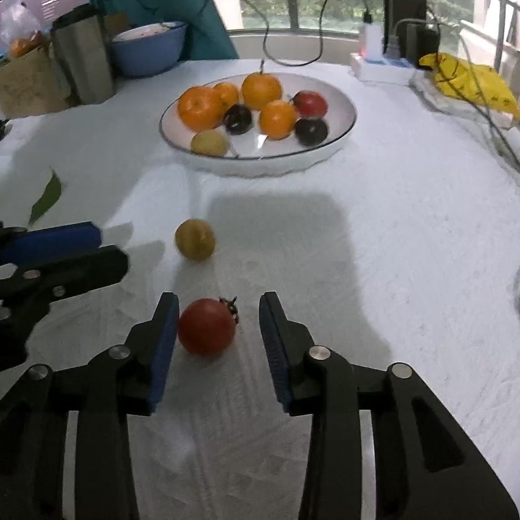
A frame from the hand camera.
Reading the image line by line, starting at the top like a page of text, which of the green leaf or the red tomato at (207, 327) comes later?
1) the green leaf 2) the red tomato
Answer:
2
If this photo were cropped to just its right half, would most of the green leaf survive the crop?
1) no 2) yes
Answer:
1
With the origin at the red tomato at (207, 327) and x increasing to the left in the image, is the green leaf's x coordinate negative or positive?
1) negative 2) positive
Answer:
2
If a horizontal line swept down the image from its top edge, which would it touch first, the green leaf or the red tomato at (207, 327)?
1) the green leaf 2) the red tomato
Answer:
1
If you ran a tape measure from the lens to each object, which of the green leaf or the loose yellow-brown fruit at (195, 239) would give the smaller reading?
1) the loose yellow-brown fruit 2) the green leaf
Answer:
1
